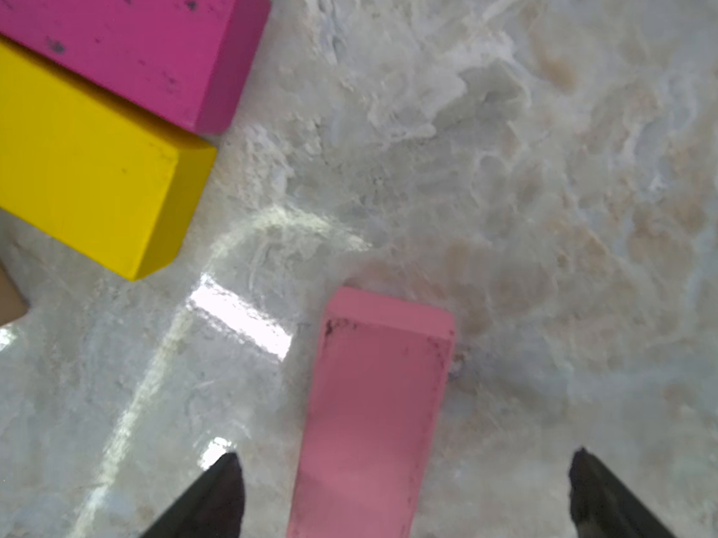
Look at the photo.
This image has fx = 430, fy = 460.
Q: Does the pink block located at (371, 431) appear on the right-hand side relative to the gripper?
A: No.
Q: The pink block located at (371, 431): how far above or below the gripper axis, as the wrist camera sees it? Give it in metres.
A: 0.008 meters up.
Q: At what distance from the camera does the pink block located at (371, 431) appear? Give it in metres.
A: 0.096 meters.
